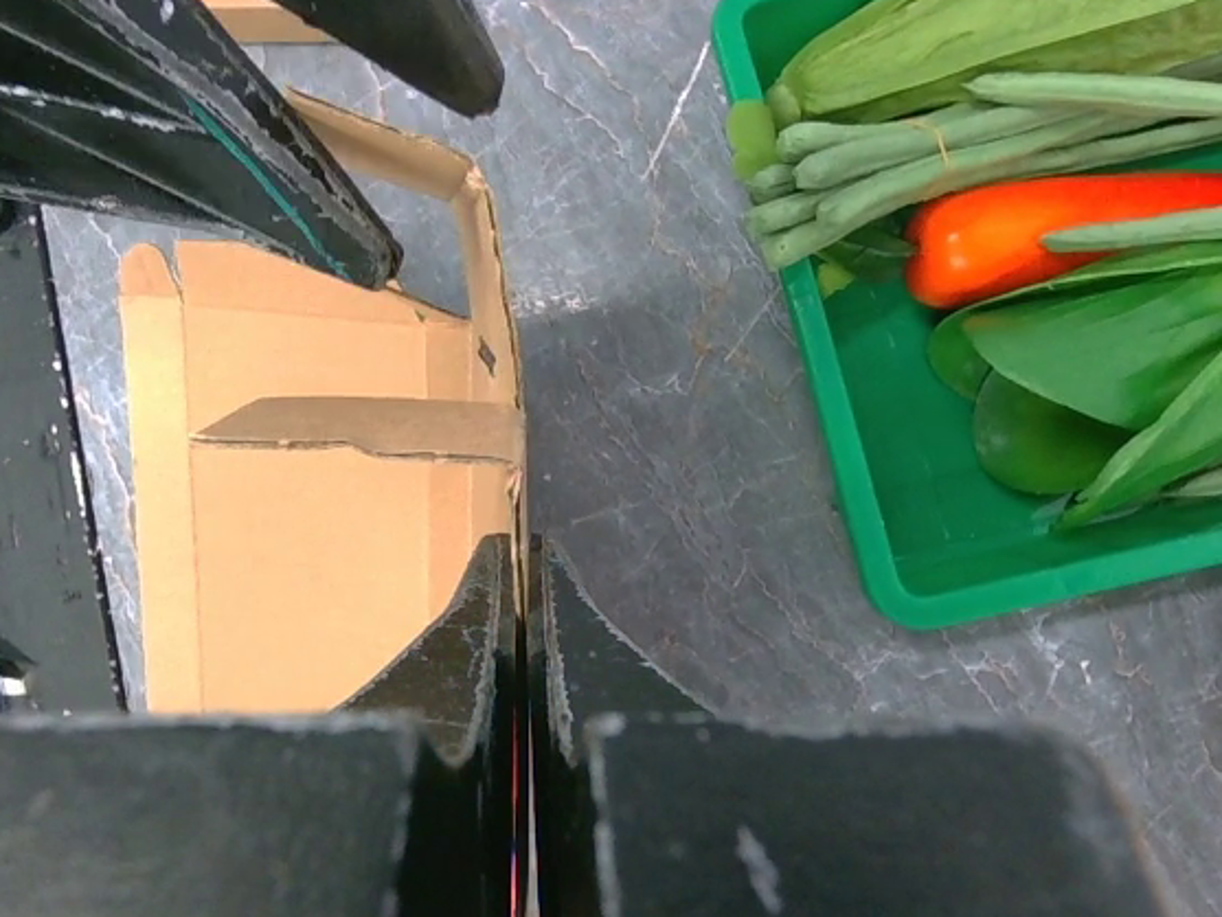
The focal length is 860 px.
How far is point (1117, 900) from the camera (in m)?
0.030
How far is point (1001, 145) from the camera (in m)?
0.312
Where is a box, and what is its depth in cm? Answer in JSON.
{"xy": [266, 553], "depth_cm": 33.7}
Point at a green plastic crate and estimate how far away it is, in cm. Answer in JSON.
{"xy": [955, 549], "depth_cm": 34.8}
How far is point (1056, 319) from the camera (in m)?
0.289
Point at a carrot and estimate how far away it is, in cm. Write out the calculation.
Pixel: (979, 235)
Opposite edges: (908, 264), (1213, 173)
Span in pixels = √((1213 − 908)² + (264 − 173)²) = 318 px
True span ≈ 11.7 cm
Depth = focal length × true span / span in pixels = 860 × 11.7 / 318 = 31.6 cm
